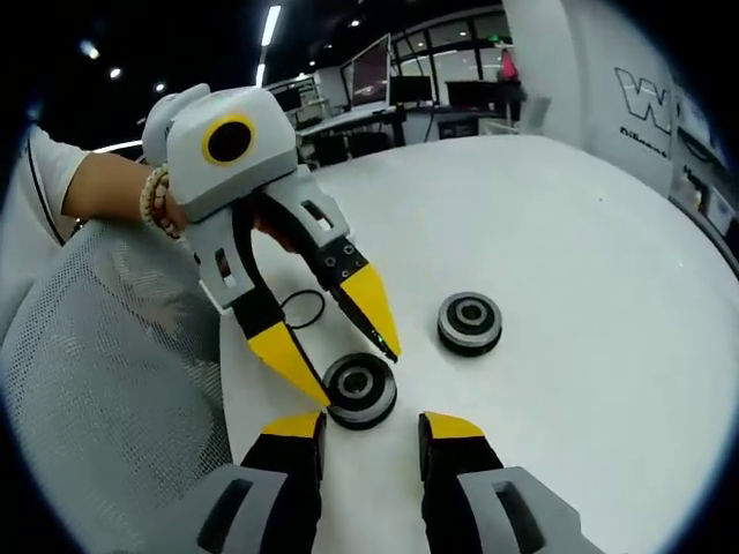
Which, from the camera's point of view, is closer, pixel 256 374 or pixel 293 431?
pixel 293 431

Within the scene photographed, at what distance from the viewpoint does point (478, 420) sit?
11.5 cm

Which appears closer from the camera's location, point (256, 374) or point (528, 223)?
point (256, 374)

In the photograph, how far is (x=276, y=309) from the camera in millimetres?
108

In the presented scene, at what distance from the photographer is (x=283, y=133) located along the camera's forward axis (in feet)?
0.34

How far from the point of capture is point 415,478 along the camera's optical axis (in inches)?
3.89

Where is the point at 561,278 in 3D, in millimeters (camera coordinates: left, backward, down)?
(-171, -173, -12)

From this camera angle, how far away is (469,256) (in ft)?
0.70

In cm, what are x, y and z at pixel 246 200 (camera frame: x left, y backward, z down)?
(7.9, -13.0, -5.7)

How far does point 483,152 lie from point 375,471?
619mm

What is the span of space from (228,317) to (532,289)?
281 millimetres

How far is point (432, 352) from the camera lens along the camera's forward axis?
153 mm

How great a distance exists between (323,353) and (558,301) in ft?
0.62

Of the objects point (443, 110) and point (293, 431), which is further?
point (443, 110)

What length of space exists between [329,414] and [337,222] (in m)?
0.11

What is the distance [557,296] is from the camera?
0.531 feet

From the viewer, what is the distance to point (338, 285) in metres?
0.12

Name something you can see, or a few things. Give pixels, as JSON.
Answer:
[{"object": "black rubber ring", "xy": [304, 309]}]
